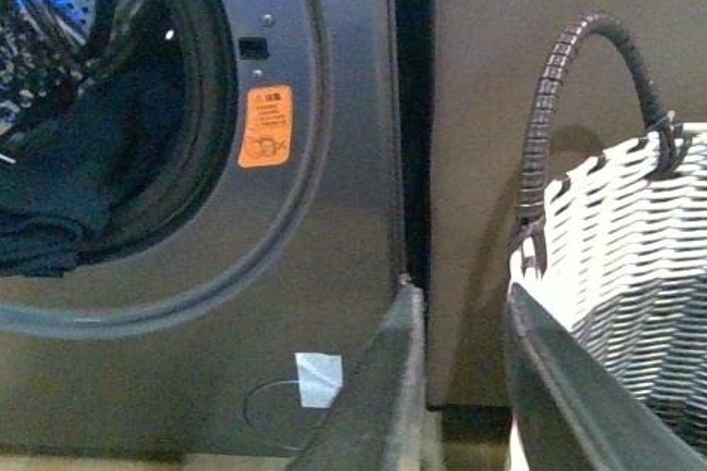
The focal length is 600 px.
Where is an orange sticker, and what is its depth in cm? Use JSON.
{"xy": [268, 139], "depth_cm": 42.1}
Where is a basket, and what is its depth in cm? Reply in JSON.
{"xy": [695, 263], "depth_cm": 43.0}
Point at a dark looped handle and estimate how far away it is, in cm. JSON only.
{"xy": [529, 210], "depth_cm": 26.5}
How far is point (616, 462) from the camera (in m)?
0.06
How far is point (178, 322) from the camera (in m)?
0.52
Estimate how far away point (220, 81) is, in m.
0.41
